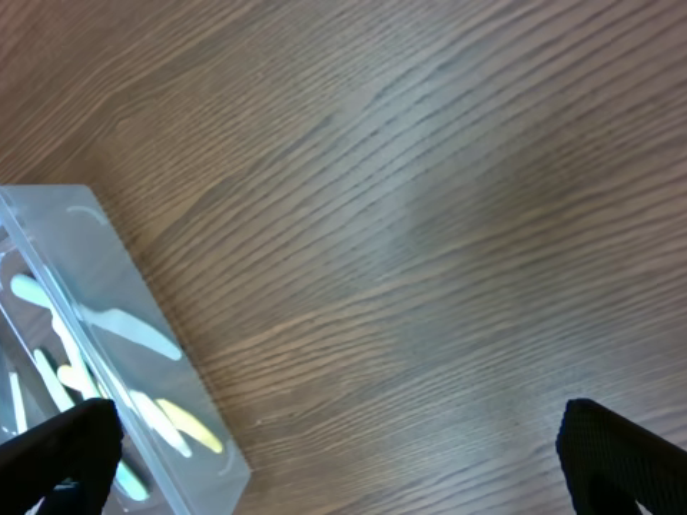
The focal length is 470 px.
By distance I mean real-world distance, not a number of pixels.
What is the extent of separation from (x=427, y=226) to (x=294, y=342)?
0.141 m

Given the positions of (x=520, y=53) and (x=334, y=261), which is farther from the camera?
(x=334, y=261)

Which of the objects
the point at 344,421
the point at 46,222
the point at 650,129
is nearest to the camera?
the point at 650,129

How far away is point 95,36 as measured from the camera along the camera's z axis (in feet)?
1.147

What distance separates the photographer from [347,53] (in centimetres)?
31.1

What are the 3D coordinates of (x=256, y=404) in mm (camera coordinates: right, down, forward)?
(-74, 125, 395)

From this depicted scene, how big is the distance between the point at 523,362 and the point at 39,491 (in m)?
0.319

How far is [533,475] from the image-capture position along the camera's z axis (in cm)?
35.2

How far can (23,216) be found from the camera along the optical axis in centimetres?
29.6

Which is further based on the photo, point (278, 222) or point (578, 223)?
point (278, 222)

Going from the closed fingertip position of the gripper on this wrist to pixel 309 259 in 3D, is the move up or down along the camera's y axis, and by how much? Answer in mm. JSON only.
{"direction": "up", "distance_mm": 33}

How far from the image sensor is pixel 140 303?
377mm

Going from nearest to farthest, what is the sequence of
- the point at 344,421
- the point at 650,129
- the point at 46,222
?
the point at 650,129 < the point at 46,222 < the point at 344,421

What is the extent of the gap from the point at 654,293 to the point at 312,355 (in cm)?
24.2

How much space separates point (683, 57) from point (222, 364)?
384 mm

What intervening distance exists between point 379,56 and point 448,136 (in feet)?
0.230

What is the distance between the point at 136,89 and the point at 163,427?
0.934ft

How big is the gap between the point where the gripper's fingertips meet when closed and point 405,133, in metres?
0.254

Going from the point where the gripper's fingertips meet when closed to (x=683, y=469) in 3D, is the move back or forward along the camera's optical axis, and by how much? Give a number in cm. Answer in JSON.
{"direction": "back", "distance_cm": 3.0}

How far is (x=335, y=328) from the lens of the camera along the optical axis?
0.361 m

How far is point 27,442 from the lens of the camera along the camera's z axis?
0.070 m

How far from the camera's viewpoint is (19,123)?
0.384 m

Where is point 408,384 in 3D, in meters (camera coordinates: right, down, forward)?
(0.050, 0.097, 0.358)

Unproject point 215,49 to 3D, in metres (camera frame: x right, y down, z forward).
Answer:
(-0.093, -0.150, 0.331)

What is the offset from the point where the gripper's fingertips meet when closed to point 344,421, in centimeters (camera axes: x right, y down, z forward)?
(0.3, 9.9, 28.4)

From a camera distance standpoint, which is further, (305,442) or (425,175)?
(305,442)

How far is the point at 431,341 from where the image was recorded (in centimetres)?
34.6
